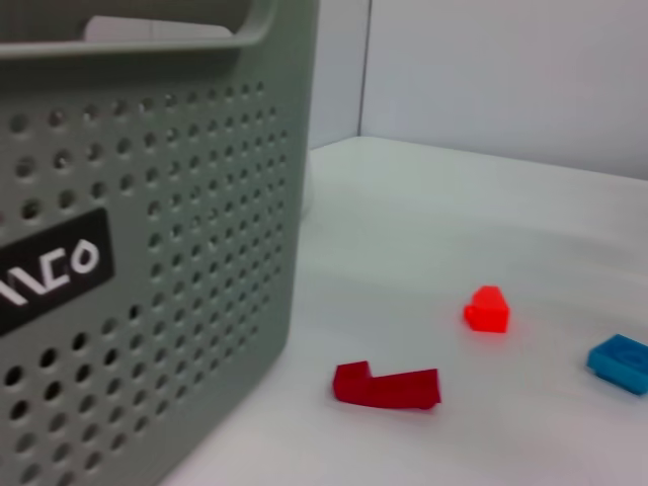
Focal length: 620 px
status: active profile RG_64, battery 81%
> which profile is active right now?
the active profile is RG_64.
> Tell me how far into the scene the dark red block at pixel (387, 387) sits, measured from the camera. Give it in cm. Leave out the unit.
28.3
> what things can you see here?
i can see a perforated grey-green basket with a black label, a dark red piece, a bright red piece and a blue piece on a white surface.
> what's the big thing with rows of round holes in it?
it's a grey-green plastic basket.
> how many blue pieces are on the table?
there's one blue piece.
